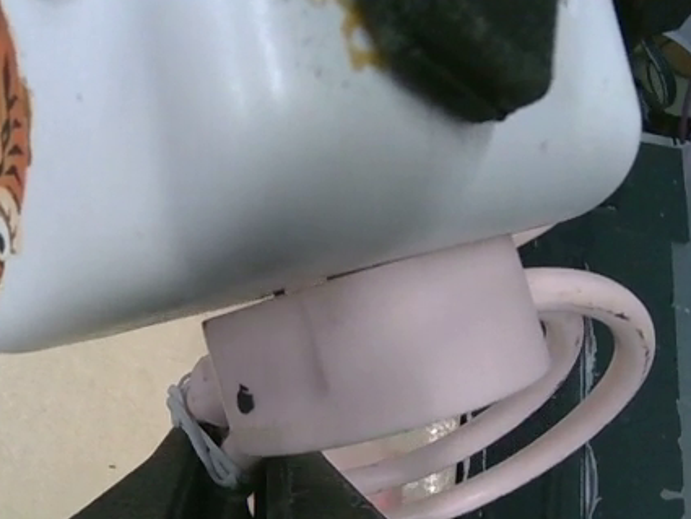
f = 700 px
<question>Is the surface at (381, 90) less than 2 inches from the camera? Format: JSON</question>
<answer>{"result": false}</answer>
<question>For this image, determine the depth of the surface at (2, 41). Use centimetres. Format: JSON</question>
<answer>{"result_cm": 7.2}</answer>
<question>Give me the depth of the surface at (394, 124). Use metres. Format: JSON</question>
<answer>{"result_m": 0.069}</answer>
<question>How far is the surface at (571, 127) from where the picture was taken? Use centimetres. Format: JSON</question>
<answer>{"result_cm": 8.4}</answer>
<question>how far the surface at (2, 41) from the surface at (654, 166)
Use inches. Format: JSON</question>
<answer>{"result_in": 16.9}</answer>
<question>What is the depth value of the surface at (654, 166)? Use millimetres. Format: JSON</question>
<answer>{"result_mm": 439}</answer>
